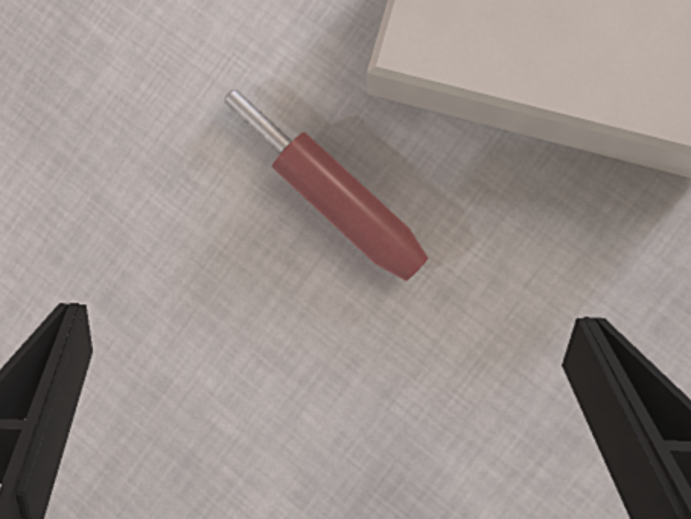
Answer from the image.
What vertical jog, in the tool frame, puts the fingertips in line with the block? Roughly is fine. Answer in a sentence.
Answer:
The up/down move of the end effector in its own frame that lines it up with the block is 35 millimetres up.
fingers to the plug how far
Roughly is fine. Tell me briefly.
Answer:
Straight-line range from the fingertips to the plug: 41 millimetres.
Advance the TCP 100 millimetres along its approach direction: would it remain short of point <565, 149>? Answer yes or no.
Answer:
No.
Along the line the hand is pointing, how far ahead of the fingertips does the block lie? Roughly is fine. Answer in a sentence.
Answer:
In the pointing direction, the distance still to close between the jaws and the block is 39 millimetres.
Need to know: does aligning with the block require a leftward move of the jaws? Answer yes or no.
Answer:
No.
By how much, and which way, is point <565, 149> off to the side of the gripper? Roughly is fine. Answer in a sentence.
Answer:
Compared with the fingertips, point <565, 149> sits off to the side by 53 millimetres right.
